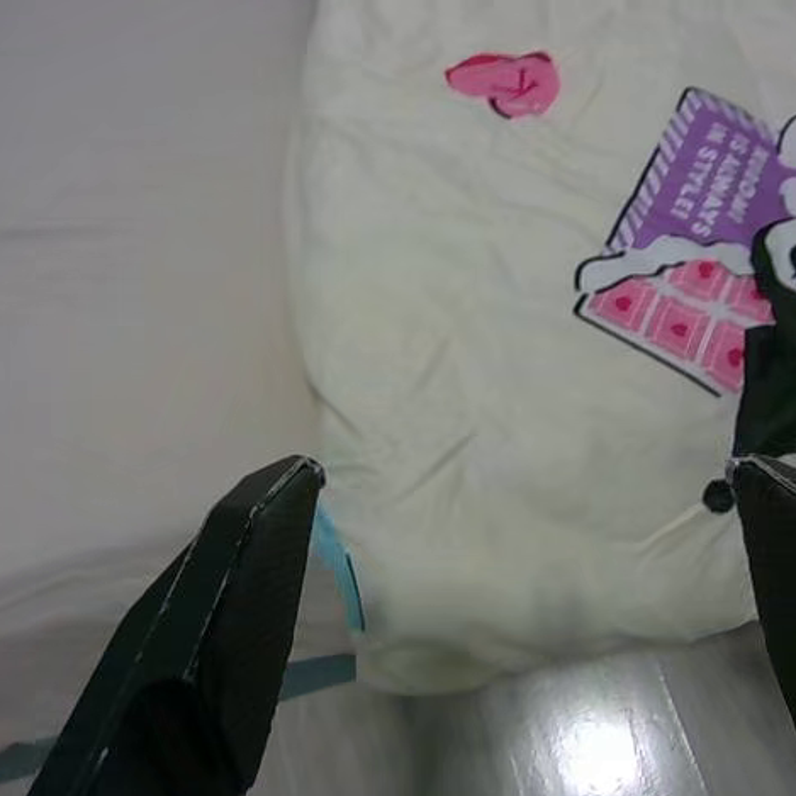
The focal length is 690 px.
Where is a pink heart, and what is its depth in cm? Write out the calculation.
Pixel: (521, 85)
Endpoints: (452, 87), (559, 84)
Size in pixels = sqrt((559 - 452)^2 + (87 - 84)^2) = 107 px
Real size ≈ 6.6 cm
Depth = focal length * real size / size in pixels = 690 * 6.6 / 107 = 42.6 cm
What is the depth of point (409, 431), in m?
0.31
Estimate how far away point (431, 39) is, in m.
0.45
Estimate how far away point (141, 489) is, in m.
0.39
